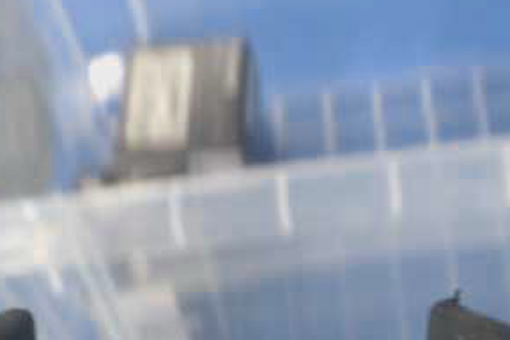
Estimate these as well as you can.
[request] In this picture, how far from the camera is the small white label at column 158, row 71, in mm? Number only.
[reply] 483
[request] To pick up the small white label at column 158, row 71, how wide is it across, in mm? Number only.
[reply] 26
